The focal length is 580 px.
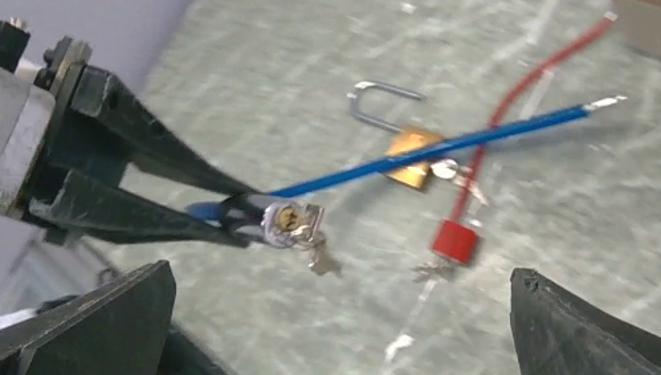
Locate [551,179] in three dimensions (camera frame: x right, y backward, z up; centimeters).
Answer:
(19.7, -50.3, 0.7)

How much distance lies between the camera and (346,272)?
1.881 ft

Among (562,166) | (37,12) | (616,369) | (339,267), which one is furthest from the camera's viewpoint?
(37,12)

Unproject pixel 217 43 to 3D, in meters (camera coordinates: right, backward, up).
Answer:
(-0.146, -0.767, 0.188)

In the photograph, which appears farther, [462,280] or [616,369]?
[462,280]

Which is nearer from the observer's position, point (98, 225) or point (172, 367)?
point (98, 225)

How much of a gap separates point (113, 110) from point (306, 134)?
1.328ft

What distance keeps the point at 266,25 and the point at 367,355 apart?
42.7 centimetres

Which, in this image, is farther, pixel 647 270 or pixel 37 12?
pixel 37 12

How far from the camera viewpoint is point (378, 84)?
62.3cm

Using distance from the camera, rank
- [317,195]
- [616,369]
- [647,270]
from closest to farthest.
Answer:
[616,369] → [647,270] → [317,195]

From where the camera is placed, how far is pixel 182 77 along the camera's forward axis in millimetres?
780

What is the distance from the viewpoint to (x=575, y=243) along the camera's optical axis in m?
0.476

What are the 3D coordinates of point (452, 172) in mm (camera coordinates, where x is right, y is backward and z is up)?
(118, -549, 14)

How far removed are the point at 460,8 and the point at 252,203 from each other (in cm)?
39.6

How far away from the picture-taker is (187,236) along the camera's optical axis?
1.000ft

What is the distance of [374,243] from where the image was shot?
568mm

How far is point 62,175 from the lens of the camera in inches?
9.38

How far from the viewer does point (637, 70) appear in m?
0.494

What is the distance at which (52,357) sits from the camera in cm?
9.4

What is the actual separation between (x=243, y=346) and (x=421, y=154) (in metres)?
0.275

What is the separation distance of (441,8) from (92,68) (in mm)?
448

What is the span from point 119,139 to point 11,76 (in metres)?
0.100
